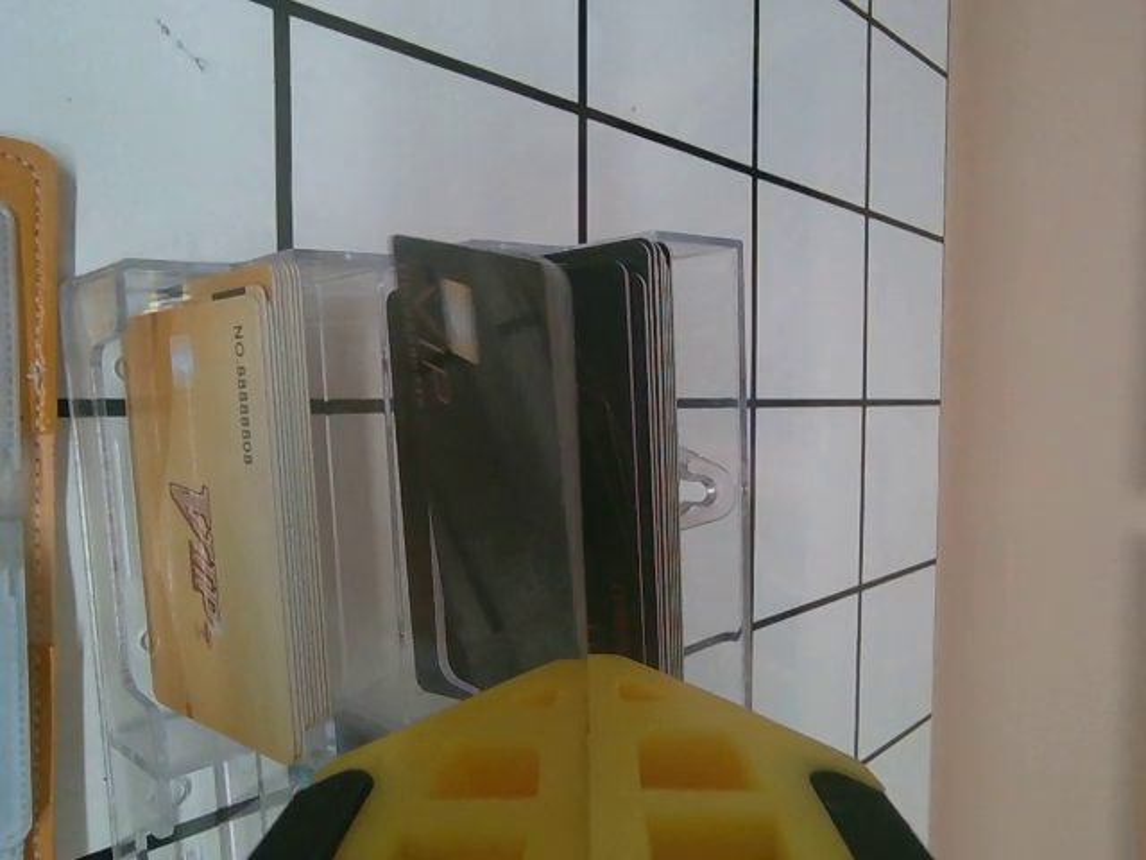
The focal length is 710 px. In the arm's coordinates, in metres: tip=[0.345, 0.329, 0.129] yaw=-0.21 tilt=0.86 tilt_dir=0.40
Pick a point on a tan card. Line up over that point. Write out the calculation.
Tan card: pixel (206, 536)
Where the gripper would land: (274, 576)
Error right in the picture ≈ -0.024 m
Error up in the picture ≈ 0.016 m
Picture right, in the arm's axes = (cos(yaw), sin(yaw)) = (cos(-0.21), sin(-0.21)) = (0.978, -0.208)
Picture up, in the arm's axes = (-sin(yaw), cos(yaw)) = (0.208, 0.978)
Move = error right × picture right + error up × picture up = -0.024 × (0.978, -0.208) + 0.016 × (0.208, 0.978) = (-0.020, 0.021) m
New position = tip + move = (0.345, 0.329) + (-0.020, 0.021) = (0.325, 0.350) m
Length of the move = √((-0.020)² + 0.021²) = 0.029 m
Lined up before moving (within 0.02 m)? 0.029 ≥ 0.02, so no
